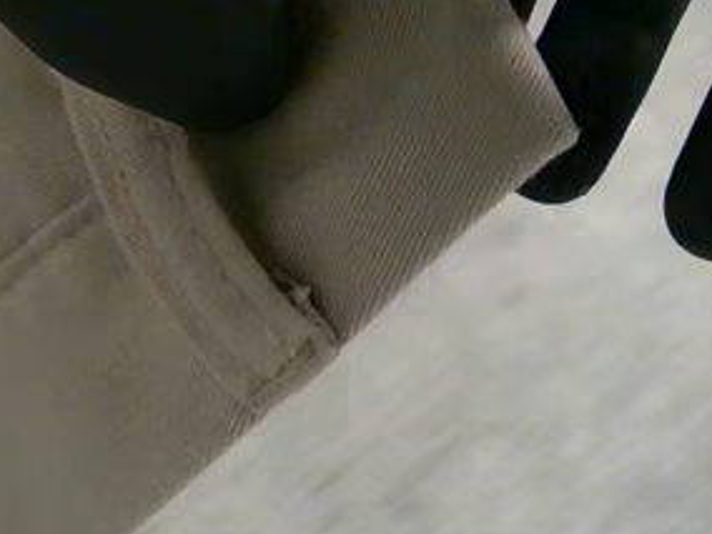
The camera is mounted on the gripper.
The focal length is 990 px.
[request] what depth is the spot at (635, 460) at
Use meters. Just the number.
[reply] 0.579
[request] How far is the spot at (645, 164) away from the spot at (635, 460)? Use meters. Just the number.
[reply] 0.210
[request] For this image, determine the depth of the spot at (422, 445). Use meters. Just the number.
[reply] 0.542
